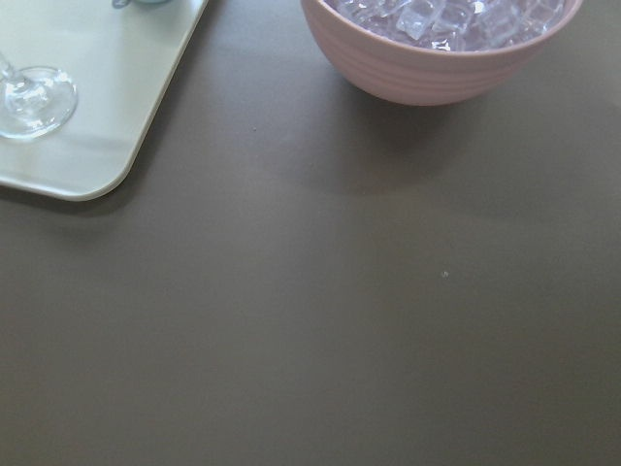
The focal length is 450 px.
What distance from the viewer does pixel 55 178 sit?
0.327m

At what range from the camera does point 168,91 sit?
1.208 feet

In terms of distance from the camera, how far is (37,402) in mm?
270

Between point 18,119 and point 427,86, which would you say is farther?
point 18,119

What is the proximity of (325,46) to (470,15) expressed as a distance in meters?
0.110

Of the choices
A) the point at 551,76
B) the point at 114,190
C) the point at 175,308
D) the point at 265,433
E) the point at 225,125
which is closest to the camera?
the point at 265,433

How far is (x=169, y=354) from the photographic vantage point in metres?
0.284

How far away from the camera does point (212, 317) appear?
29.4cm

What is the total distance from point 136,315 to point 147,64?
8.29 inches

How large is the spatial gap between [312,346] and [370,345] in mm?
37

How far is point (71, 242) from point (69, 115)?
0.351 feet

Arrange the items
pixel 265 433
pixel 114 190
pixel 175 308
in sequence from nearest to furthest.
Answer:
1. pixel 265 433
2. pixel 175 308
3. pixel 114 190

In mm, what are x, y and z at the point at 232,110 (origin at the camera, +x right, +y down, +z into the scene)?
(-63, -101, 363)

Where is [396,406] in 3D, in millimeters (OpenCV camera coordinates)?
(52, 105, 278)

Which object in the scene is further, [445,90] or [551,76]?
[551,76]

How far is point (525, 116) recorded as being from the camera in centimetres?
37.3

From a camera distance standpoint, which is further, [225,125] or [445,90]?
[225,125]

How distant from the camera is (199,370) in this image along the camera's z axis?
281mm

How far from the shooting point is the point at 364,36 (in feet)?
0.904

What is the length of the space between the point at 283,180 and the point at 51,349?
19.0 cm

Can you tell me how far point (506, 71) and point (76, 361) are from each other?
1.105 feet

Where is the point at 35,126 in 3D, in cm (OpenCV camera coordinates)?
(-21.0, -8.3, 34.3)

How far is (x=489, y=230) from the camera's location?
32.9 cm
